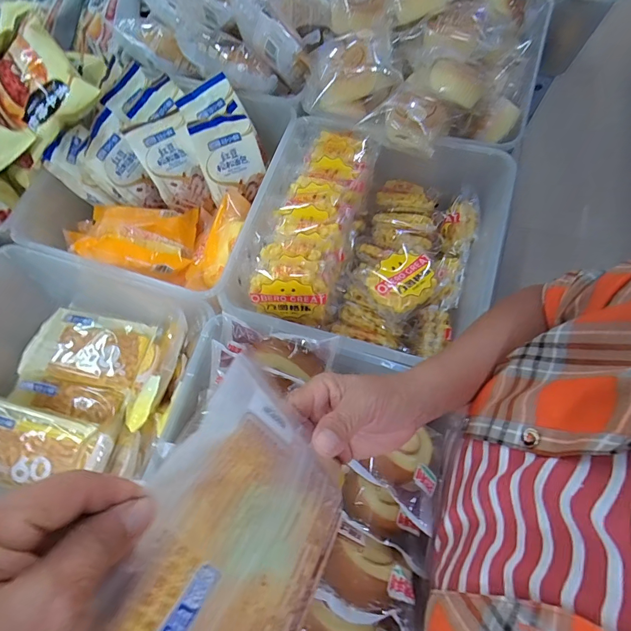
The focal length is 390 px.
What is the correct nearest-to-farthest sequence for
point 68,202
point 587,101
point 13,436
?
1. point 13,436
2. point 68,202
3. point 587,101

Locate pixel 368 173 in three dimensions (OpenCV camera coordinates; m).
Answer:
(0.063, -0.169, 0.460)

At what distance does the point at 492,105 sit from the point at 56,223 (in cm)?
53.5

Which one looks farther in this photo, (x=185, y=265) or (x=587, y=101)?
(x=587, y=101)

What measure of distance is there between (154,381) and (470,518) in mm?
304

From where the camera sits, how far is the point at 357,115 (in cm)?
46.3

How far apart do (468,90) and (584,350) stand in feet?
0.955

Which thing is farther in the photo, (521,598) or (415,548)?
(415,548)

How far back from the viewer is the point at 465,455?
0.294 meters

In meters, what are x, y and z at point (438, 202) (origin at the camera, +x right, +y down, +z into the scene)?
(0.155, -0.142, 0.486)

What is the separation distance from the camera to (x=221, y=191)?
50.5cm

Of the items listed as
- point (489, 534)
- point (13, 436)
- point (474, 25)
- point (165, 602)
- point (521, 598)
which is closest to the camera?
point (165, 602)

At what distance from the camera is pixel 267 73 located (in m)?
0.482

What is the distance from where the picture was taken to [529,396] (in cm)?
25.3

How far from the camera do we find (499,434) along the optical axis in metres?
0.262

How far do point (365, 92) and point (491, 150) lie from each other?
15.1 cm

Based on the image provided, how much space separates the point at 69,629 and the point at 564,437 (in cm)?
24.6

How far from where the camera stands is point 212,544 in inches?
7.06

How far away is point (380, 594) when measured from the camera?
0.299 meters

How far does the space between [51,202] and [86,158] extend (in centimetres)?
7.7

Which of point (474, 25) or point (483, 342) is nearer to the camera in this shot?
point (483, 342)

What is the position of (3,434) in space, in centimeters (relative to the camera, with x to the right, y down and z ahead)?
(-36.0, 13.7, 44.7)

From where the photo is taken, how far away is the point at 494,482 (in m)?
0.253
